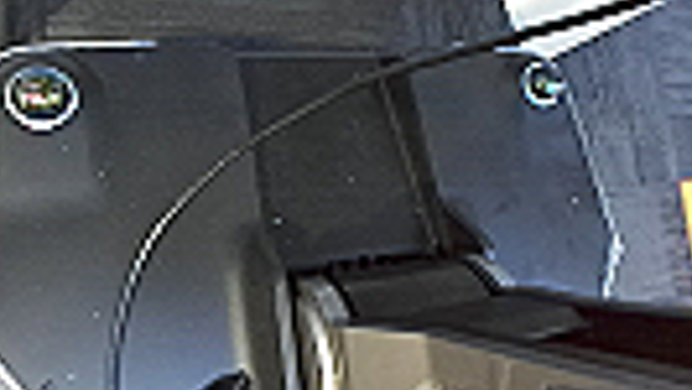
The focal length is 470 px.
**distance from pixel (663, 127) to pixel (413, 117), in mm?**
870 mm.

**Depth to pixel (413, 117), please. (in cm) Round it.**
54 cm.

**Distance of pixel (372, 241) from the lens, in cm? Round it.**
49 cm.

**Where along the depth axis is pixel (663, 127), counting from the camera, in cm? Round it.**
112 cm.

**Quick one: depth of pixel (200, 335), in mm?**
381 mm.

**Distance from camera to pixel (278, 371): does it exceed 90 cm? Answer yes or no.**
No.

